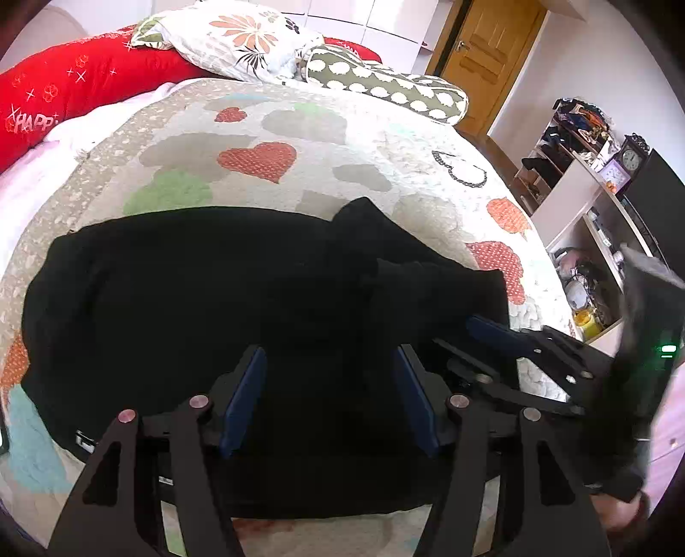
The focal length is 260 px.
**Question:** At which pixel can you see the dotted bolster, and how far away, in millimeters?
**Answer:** (385, 81), 465 millimeters

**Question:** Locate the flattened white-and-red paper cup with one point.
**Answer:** No flattened white-and-red paper cup in view, so I can't say.

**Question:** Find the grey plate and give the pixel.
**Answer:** I can't tell, because I don't see any grey plate.

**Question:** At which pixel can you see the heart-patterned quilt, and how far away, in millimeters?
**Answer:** (256, 128), 310 millimeters

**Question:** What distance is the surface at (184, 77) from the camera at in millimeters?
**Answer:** 417 millimeters, roughly.

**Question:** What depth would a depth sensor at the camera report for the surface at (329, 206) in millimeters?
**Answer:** Approximately 245 millimeters.

